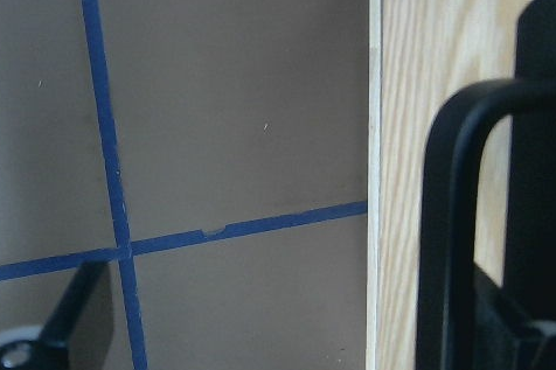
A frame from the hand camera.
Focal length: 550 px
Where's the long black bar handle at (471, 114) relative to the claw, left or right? Right.
